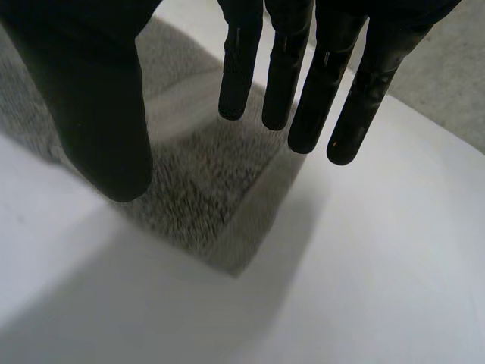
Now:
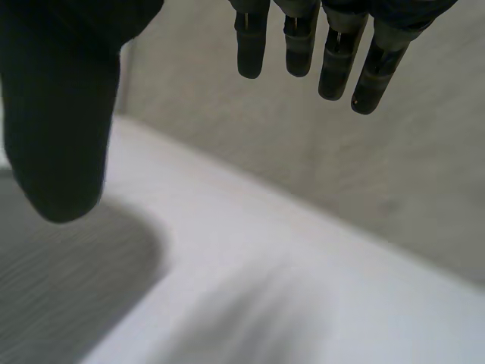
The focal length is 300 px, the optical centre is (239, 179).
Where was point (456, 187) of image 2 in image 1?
out of view
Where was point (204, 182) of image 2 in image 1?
out of view
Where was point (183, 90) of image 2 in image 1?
out of view
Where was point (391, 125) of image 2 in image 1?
out of view
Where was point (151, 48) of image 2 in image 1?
out of view
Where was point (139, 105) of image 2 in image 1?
out of view
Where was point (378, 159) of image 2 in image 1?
out of view
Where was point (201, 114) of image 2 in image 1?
out of view
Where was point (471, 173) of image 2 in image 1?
out of view
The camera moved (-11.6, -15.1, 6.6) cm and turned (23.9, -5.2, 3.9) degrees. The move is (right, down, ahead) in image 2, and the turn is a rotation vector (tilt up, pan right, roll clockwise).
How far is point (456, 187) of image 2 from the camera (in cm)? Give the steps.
Same point in image 1: out of view, so can't triangulate
Depth ~ 51.2 cm
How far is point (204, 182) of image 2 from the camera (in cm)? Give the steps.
Same point in image 1: out of view, so can't triangulate
Depth ~ 60.7 cm
